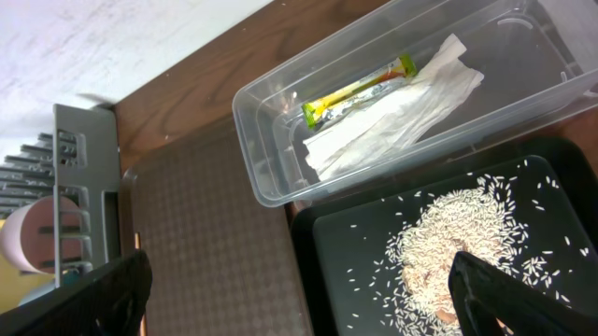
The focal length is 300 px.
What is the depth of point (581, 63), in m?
0.275
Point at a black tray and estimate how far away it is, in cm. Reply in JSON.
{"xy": [346, 251], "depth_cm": 34.8}
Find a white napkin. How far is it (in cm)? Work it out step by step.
Location: (383, 127)
Edge pixels: (317, 172), (464, 65)
Apparent size = sqrt((464 - 317)**2 + (172 - 65)**2) = 182 px
True size ~ 19.4 cm
Depth = focal length * true size / apparent size = 300 * 19.4 / 182 = 32.0 cm
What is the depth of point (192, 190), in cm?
45.5
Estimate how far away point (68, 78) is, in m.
0.492
